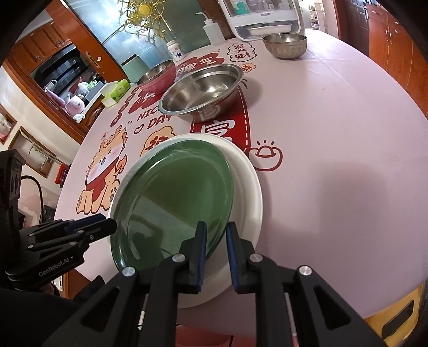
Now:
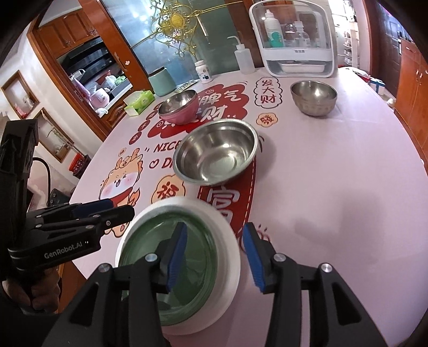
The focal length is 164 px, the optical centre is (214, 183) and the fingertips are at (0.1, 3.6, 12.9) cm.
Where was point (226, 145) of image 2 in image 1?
[213, 89]
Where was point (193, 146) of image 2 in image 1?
[179, 93]
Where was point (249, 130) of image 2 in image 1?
[232, 67]
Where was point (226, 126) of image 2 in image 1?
[209, 73]
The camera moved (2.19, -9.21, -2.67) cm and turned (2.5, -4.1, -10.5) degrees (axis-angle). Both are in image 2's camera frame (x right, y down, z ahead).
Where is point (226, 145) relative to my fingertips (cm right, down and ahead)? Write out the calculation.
Same point in image 1: (213, 89)
Lens distortion: too large to triangulate
Depth ~ 31.5 cm
Right of the camera ~ 2.4 cm
Down from the camera ~ -7.5 cm
Offset = (right, down, depth) - fingertips = (2.4, -7.5, 31.5) - (0.1, 3.6, 12.9) = (2.3, -11.1, 18.6) cm
Between the fingers? no
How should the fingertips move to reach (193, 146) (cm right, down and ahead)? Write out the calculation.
Same point in image 1: (179, 93)
Lens distortion: too large to triangulate
Depth ~ 31.5 cm
Right of the camera ~ -4.3 cm
Down from the camera ~ -7.3 cm
Offset = (right, down, depth) - fingertips = (-4.3, -7.3, 31.5) - (0.1, 3.6, 12.9) = (-4.4, -10.9, 18.6) cm
Between the fingers? no
